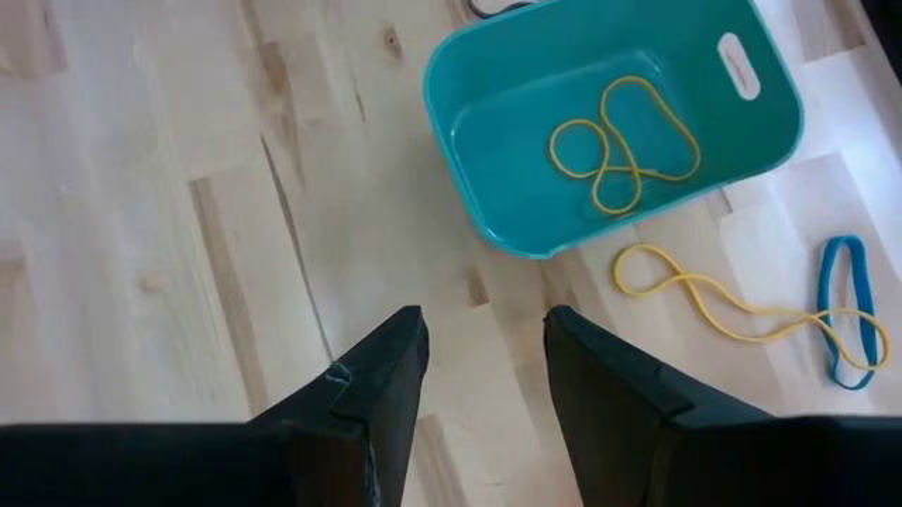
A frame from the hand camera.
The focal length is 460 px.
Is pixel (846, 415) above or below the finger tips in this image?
Below.

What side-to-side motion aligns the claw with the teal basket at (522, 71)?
3 cm right.

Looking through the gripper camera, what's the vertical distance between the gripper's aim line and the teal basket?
6 cm up.

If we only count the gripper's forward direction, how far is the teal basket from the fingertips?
Around 16 cm.

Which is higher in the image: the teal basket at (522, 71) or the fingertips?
The teal basket at (522, 71).

